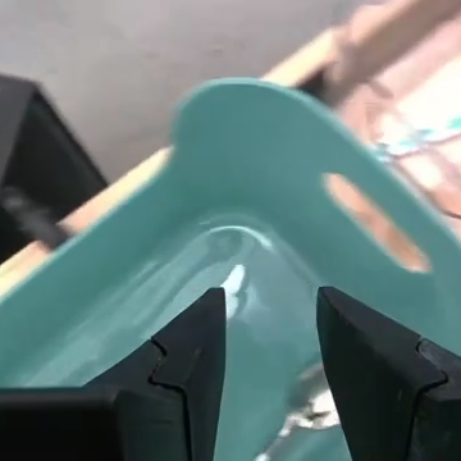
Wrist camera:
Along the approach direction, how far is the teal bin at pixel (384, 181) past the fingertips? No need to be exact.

0.06 meters.

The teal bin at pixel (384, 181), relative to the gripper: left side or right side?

Right.

